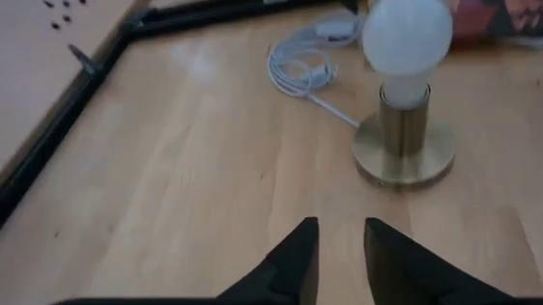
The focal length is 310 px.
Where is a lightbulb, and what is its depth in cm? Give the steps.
Pixel: (409, 24)
Endpoints: (365, 54), (444, 54)
Apparent size = 444 - 365 = 79 px
Actual size ~ 5.1 cm
Depth = focal length * actual size / apparent size = 310 * 5.1 / 79 = 20.0 cm
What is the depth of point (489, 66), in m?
0.359
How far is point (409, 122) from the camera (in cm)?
25.4
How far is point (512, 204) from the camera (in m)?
0.259
